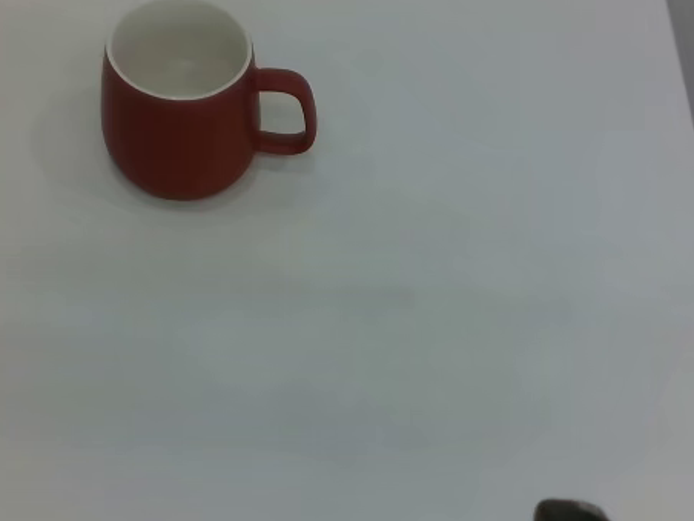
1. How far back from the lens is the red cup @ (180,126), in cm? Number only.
50.2
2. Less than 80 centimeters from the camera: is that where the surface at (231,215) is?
Yep.
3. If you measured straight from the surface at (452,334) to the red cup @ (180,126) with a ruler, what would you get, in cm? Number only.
19.1
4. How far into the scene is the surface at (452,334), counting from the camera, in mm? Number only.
536
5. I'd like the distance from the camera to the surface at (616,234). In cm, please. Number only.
58.9
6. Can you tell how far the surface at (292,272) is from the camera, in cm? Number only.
54.5
